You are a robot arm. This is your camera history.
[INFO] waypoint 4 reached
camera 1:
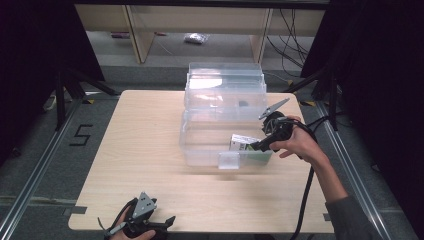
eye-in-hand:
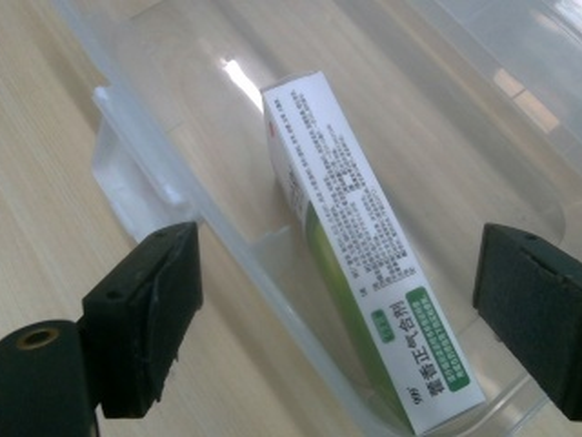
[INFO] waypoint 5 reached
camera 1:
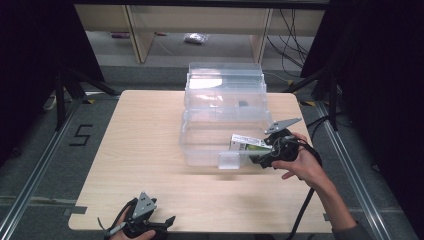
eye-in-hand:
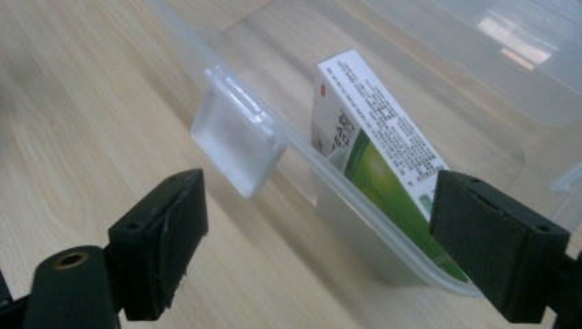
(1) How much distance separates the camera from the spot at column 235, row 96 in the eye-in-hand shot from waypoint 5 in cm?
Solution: Estimated at 16.9cm.
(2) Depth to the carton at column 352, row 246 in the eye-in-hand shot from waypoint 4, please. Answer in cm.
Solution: The depth is 14.4cm.
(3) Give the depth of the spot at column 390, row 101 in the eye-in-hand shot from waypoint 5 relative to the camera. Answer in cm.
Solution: The spot at column 390, row 101 in the eye-in-hand shot from waypoint 5 sits about 16.8cm away.
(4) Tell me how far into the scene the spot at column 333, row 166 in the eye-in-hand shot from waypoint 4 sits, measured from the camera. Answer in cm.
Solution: It's 15.1cm away.
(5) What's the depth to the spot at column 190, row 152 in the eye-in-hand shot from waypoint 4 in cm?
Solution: Roughly 26.0cm from the viewpoint.
